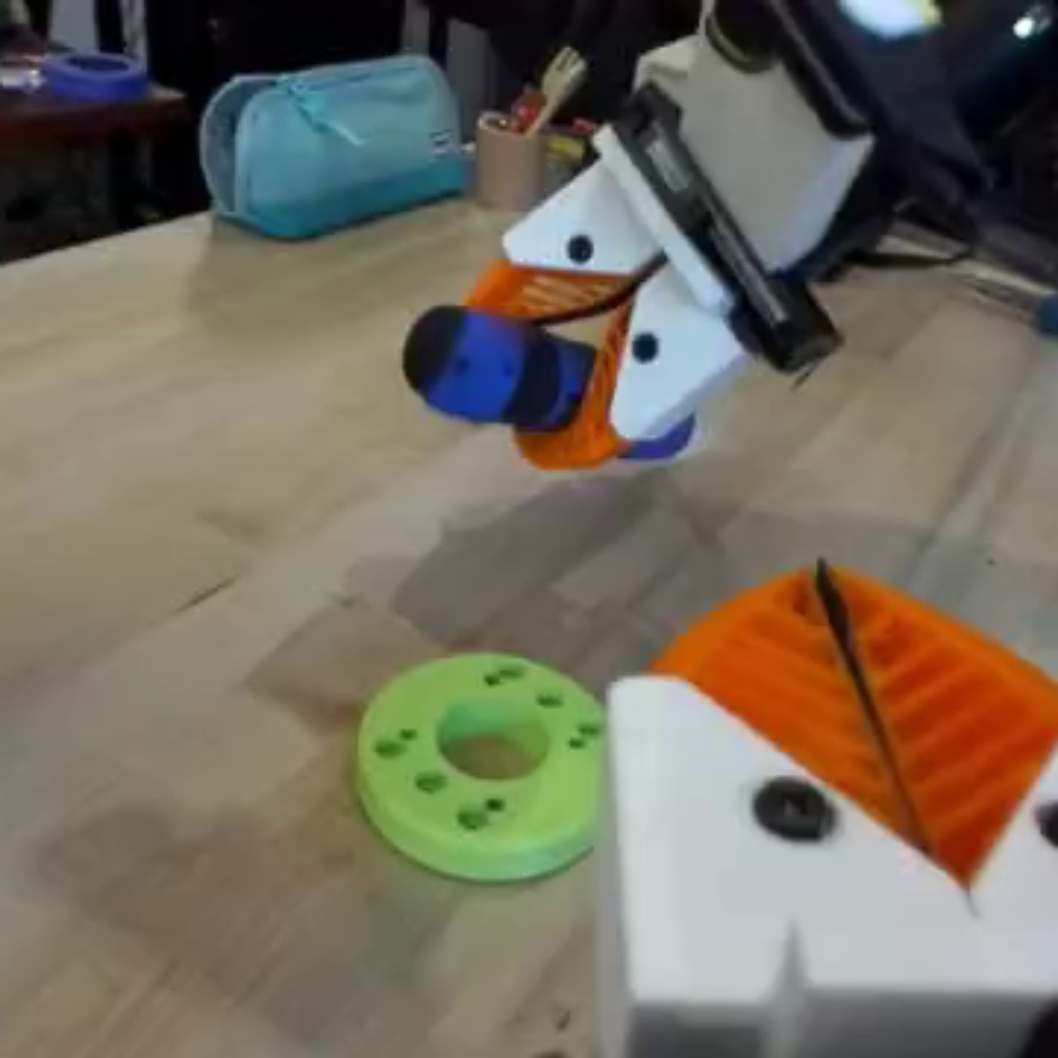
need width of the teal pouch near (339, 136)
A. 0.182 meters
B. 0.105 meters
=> B
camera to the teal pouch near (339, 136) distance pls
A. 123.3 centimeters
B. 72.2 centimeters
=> B
